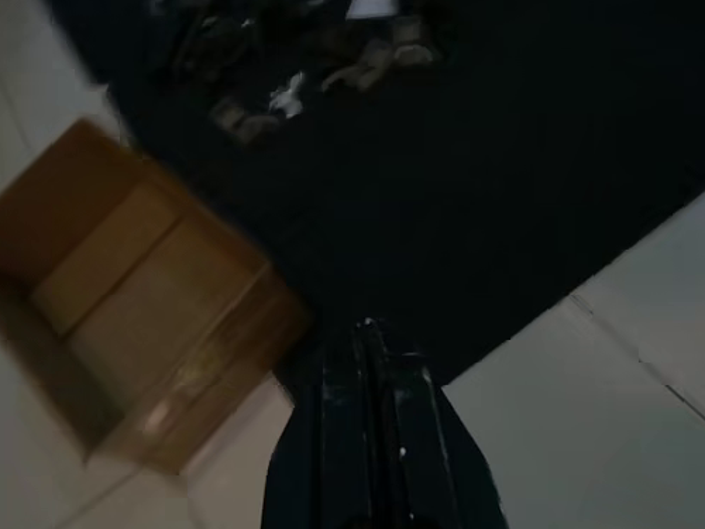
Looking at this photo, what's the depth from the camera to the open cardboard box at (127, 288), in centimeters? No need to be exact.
86 cm

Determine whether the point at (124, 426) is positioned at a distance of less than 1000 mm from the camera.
yes

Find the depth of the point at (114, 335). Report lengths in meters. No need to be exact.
0.83 m

